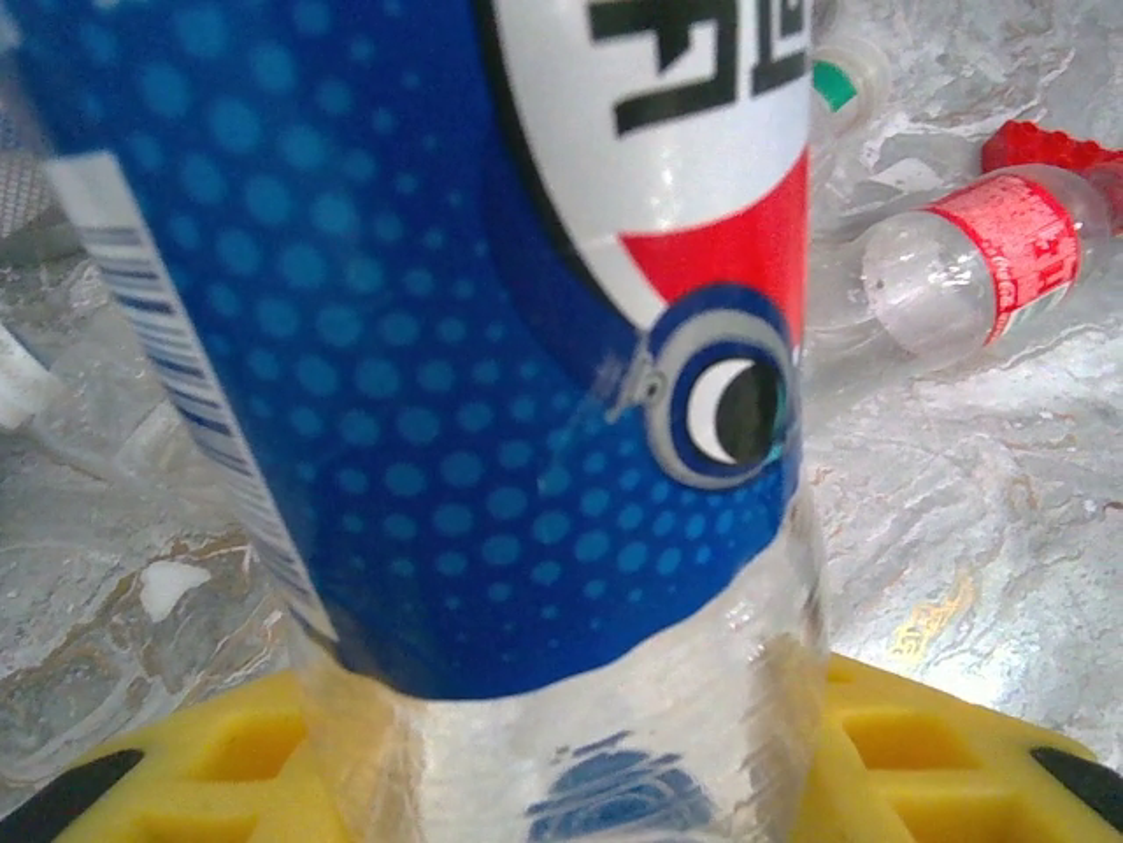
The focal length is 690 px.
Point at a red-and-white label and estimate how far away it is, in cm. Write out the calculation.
Pixel: (1011, 218)
Opposite edges: (984, 178), (1042, 310)
Span in the image = sqrt((1042 - 984)^2 + (310 - 178)^2) = 144 px
Actual span: about 5.5 cm
Depth = focal length * actual span / span in the image = 690 * 5.5 / 144 = 26.4 cm
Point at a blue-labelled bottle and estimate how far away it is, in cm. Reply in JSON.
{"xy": [453, 264], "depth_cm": 4.5}
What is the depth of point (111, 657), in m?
0.219
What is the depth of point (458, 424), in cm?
4.8
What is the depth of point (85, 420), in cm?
24.3
